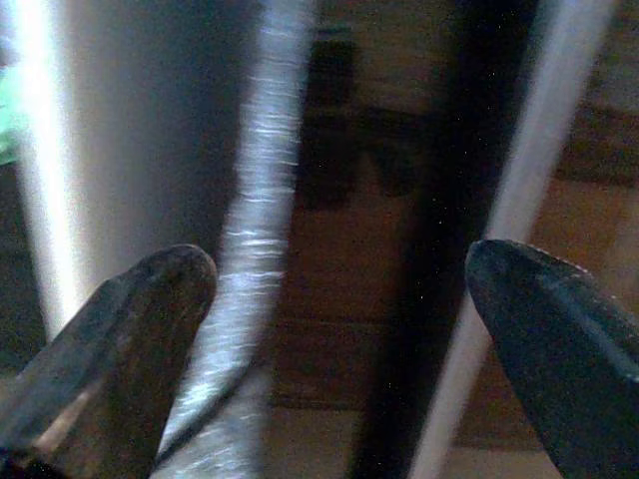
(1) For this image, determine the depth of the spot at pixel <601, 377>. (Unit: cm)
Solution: 5.7 cm
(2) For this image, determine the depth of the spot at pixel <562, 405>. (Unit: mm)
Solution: 66 mm
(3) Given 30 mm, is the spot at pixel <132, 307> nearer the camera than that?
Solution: no
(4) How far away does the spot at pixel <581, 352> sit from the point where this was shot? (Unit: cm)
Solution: 6.1 cm
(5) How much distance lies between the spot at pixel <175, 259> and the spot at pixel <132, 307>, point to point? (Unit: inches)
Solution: 0.8 in
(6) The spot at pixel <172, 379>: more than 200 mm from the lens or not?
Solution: no
